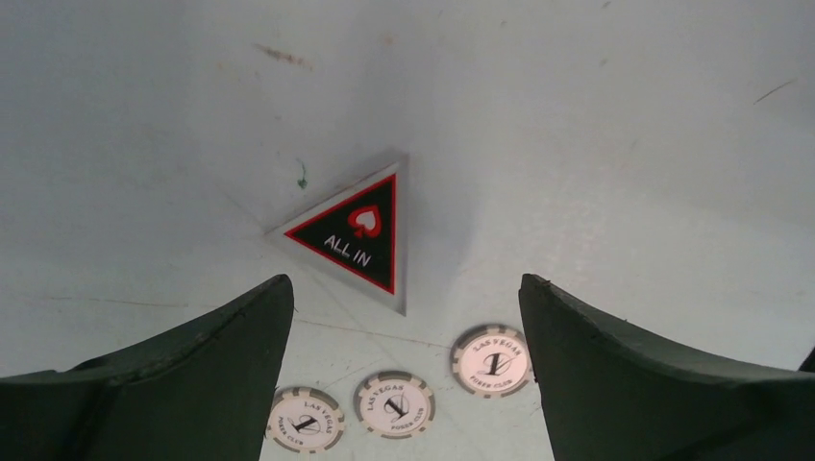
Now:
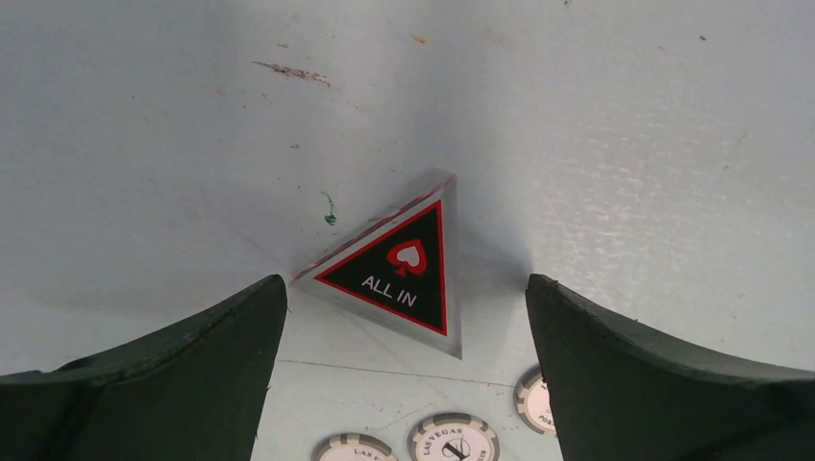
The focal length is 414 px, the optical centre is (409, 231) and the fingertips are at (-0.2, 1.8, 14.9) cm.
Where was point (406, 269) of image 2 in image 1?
[363, 231]
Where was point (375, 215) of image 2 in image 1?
[340, 182]
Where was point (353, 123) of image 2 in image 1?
[328, 103]
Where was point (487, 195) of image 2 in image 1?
[435, 173]
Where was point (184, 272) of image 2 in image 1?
[167, 222]
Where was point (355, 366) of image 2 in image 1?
[311, 320]
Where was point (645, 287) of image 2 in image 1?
[561, 263]
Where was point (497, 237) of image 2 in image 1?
[441, 210]
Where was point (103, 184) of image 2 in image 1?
[105, 137]
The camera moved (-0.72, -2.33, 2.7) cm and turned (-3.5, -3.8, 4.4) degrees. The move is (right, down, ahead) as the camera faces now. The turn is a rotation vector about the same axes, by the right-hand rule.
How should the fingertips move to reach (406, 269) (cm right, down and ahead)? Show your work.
In image 1: (363, 231)
Lens distortion: small
With the camera's turn undone = (363, 231) rotated by (3.5, 3.8, -4.4) degrees = (390, 208)
Shift in y = 208 − 269 = -61 px
Pixels from centre = 208 − 231 = -23 px
Depth = (focal length × move down − pixels from centre × move ahead) / shift = (414 × (-2.33) − (-23) × 2.7) / (-61) = (-964.62 − (-62.1)) / (-61) = -902.52 / (-61) = 14.8 cm
Right of the camera = (x − centre x) × depth / focal length = (406 − 409) × 14.8 / 414 = -0.1 cm
Down from the camera = (y − centre y) × depth / focal length = (269 − 231) × 14.8 / 414 = 1.4 cm
Offset = (right, down, depth) − fingertips = (-0.1, 1.4, 14.8) − (-0.2, 1.8, 14.9) = (0.1, -0.4, -0.1) cm
Between the fingers? yes
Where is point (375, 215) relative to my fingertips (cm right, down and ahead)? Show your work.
In image 1: (340, 182)
Lens distortion: small
With the camera's turn undone = (340, 182) rotated by (3.5, 3.8, -4.4) degrees = (363, 161)
Shift in y = 161 − 215 = -54 px
Pixels from centre = 161 − 231 = -70 px
Depth = (focal length × move down − pixels from centre × move ahead) / shift = (414 × (-2.33) − (-70) × 2.7) / (-54) = (-964.62 − (-189)) / (-54) = -775.62 / (-54) = 14.4 cm
Right of the camera = (x − centre x) × depth / focal length = (375 − 409) × 14.4 / 414 = -1.2 cm
Down from the camera = (y − centre y) × depth / focal length = (215 − 231) × 14.4 / 414 = -0.6 cm
Offset = (right, down, depth) − fingertips = (-1.2, -0.6, 14.4) − (-0.2, 1.8, 14.9) = (-1.0, -2.4, -0.5) cm
Between the fingers? no
